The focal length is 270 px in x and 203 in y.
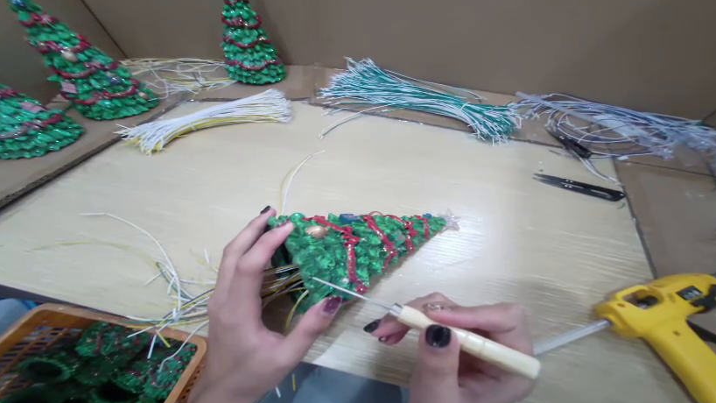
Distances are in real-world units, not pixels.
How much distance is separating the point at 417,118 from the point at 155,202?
0.384 metres

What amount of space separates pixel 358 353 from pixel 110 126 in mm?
497

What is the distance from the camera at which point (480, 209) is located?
1.015 ft

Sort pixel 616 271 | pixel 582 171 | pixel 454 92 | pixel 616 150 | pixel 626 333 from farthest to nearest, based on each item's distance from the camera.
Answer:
pixel 454 92, pixel 616 150, pixel 582 171, pixel 616 271, pixel 626 333

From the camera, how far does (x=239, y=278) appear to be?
6.28 inches

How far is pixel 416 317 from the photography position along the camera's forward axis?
13.3 centimetres

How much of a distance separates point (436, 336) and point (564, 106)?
0.556 m

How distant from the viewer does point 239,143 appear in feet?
1.301

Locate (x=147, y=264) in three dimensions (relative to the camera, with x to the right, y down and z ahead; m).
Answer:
(-0.194, 0.078, 0.263)

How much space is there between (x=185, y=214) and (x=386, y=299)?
23.9cm

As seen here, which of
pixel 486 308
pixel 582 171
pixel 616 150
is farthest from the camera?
pixel 616 150

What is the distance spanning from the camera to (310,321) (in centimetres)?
16.1

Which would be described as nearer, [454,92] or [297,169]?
[297,169]

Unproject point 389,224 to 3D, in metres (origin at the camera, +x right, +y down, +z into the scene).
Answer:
(0.028, 0.026, 0.228)

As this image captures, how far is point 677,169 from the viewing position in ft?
1.166

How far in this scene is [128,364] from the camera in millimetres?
719

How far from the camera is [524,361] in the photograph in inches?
4.43

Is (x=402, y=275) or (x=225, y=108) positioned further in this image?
(x=225, y=108)

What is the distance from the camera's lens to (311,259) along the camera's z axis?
0.543 ft

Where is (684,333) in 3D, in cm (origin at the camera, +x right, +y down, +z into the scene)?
(24.8, 13.3, 18.6)

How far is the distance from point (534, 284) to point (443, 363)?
6.98 inches

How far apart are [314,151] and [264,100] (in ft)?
0.490

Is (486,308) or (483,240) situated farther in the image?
(483,240)
